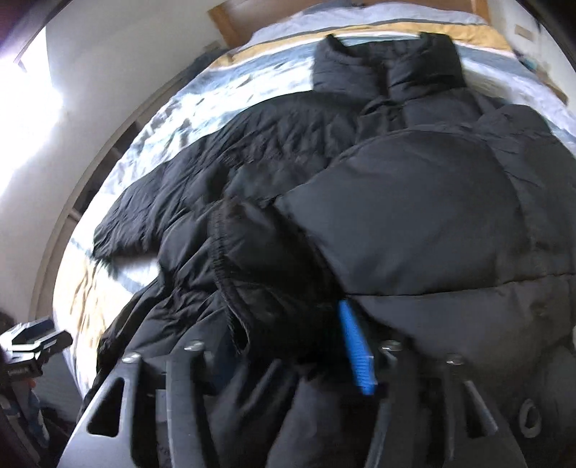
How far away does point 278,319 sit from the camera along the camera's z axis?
92mm

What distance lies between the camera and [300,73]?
0.49 m

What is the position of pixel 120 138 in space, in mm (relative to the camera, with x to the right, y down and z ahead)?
(-1264, -774, 1088)

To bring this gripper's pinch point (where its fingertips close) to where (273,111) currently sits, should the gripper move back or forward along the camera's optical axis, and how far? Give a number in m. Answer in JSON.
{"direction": "forward", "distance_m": 0.148}

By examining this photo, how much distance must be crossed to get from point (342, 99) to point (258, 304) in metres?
0.31

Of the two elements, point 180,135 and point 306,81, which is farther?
point 180,135

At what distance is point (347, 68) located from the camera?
26.7 cm

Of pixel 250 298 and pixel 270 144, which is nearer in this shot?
pixel 250 298

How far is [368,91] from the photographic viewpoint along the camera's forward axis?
0.852 feet

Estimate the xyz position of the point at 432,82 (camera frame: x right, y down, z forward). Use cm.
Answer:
(20.3, -23.9, 21.1)

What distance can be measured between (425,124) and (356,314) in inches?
9.19

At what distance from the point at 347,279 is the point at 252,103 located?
1.771ft

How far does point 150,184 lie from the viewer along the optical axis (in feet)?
1.13

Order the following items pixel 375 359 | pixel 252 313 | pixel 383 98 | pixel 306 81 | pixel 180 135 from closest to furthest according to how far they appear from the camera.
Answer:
pixel 375 359 → pixel 252 313 → pixel 383 98 → pixel 306 81 → pixel 180 135

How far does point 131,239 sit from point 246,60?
1.11 m

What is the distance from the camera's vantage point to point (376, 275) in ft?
0.35

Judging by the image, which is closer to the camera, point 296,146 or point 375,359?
point 375,359

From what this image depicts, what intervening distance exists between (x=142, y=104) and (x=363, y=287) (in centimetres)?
190.7

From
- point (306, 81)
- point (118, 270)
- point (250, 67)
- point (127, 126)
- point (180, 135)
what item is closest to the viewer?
point (118, 270)

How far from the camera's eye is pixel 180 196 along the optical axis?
0.27 metres

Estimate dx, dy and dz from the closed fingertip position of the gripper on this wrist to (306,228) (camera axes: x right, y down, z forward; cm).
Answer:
(0.6, -4.6, 0.1)

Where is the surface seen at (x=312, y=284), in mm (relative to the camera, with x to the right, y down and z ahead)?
(9, 21, 111)

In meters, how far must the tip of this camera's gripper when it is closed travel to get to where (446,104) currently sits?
0.28

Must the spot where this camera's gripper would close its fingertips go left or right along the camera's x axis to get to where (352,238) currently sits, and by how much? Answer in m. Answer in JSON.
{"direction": "right", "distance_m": 0.030}

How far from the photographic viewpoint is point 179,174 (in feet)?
1.03

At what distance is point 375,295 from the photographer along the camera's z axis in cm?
10.7

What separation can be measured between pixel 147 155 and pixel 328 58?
2.092ft
